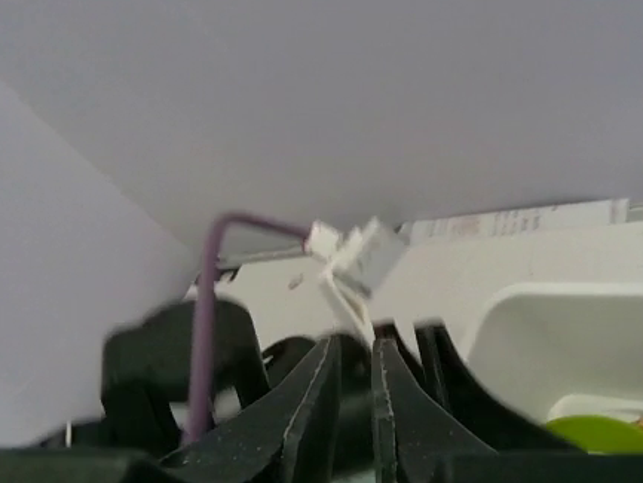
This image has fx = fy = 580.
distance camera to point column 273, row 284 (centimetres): 95.0
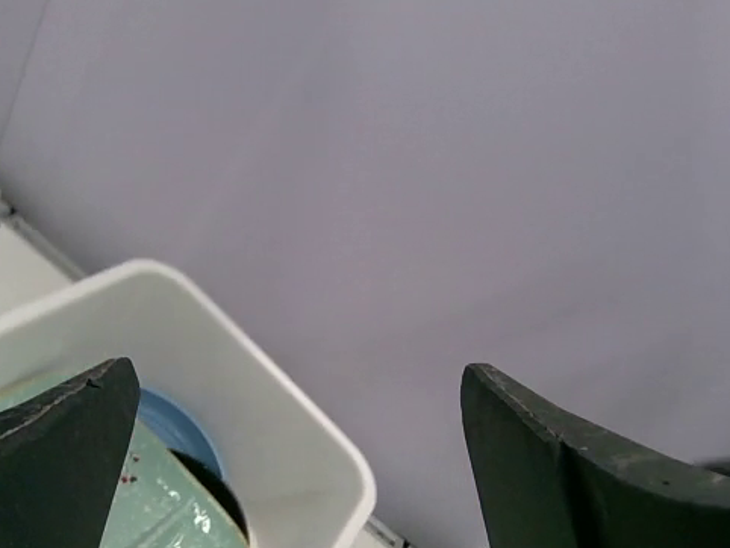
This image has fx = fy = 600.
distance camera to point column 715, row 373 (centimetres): 54.7
